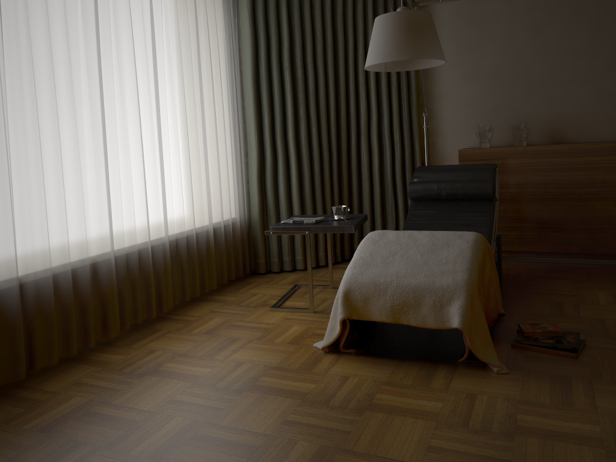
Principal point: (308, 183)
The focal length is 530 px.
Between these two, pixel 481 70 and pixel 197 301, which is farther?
pixel 481 70

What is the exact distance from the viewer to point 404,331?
109 inches

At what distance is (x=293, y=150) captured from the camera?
4.17m

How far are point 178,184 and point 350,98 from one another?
5.64ft

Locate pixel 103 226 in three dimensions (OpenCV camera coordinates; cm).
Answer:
(-107, 23, 278)

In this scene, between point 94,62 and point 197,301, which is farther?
point 197,301

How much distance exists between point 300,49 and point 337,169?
1.00 m

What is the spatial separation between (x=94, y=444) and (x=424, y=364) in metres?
1.36

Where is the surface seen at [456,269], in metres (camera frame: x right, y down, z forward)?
(0.67, 0.39, 2.38)

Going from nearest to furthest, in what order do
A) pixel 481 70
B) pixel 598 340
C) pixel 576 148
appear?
pixel 598 340 < pixel 576 148 < pixel 481 70

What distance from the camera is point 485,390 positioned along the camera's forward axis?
208cm

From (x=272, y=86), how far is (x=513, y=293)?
2.28 m

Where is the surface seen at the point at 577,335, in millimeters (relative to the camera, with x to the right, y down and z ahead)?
(1258, 713, 2478)

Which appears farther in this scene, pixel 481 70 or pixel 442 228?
pixel 481 70

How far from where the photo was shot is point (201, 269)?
3.60 meters

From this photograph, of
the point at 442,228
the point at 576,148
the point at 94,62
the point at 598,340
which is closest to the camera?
the point at 598,340

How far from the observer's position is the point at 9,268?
7.53ft

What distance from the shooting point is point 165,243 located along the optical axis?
3.24 metres

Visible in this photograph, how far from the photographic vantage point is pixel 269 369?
7.85 feet

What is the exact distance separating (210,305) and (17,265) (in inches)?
52.6

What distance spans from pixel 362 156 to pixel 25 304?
282 centimetres

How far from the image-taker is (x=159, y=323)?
123 inches

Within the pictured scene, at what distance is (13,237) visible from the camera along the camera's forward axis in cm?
230
